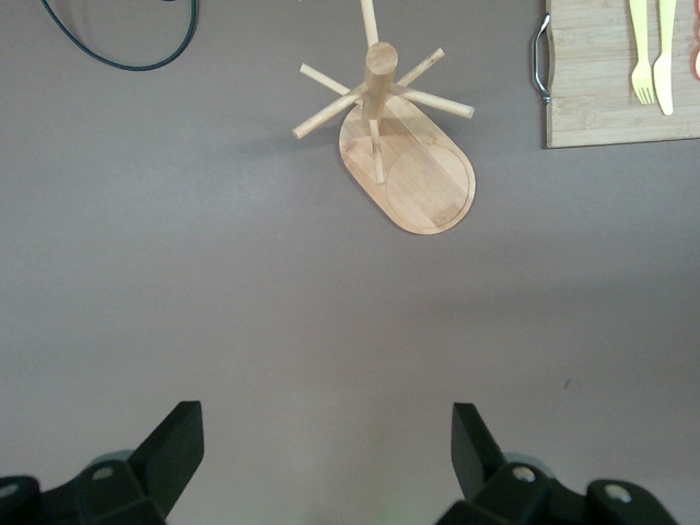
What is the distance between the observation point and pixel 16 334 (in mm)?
650

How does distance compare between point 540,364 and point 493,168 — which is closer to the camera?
point 493,168

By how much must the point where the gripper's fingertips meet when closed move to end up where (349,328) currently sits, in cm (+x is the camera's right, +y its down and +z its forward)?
(0.4, 3.1, 48.1)

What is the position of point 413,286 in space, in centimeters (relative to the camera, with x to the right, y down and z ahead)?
(9.0, 2.8, 63.5)

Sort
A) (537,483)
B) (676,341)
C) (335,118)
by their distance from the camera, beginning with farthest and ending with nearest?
(676,341) → (335,118) → (537,483)

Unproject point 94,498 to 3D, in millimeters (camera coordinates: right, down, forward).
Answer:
(-58, 52, 94)

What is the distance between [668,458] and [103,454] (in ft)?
2.968

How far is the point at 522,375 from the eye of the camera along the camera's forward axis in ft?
2.143

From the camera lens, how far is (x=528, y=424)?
2.178ft

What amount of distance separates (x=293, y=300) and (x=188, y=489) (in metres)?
0.362

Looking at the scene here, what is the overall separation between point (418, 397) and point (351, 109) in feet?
1.448

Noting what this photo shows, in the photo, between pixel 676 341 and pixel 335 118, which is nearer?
pixel 335 118

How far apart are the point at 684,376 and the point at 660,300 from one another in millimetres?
131

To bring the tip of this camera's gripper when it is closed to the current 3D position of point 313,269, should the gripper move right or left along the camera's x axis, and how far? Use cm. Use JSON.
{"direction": "left", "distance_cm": 5.0}

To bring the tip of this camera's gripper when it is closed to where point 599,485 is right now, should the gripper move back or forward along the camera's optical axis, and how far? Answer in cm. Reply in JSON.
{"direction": "back", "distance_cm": 6.6}

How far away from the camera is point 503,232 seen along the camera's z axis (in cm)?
62.3

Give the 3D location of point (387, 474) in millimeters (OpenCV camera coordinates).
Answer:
(55, 333, 678)

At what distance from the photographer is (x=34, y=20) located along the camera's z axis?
0.588m

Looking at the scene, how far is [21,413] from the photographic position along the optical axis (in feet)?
2.192

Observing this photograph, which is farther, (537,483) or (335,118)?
(335,118)

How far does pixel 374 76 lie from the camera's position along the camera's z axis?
329 millimetres

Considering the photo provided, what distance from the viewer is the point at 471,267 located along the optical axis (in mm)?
631

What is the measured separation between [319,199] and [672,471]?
2.308 feet

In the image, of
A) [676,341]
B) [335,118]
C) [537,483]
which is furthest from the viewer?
[676,341]

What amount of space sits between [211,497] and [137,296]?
0.347 meters

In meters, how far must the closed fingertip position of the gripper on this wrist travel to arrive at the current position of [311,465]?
0.576

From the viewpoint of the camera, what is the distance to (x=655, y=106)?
581 mm
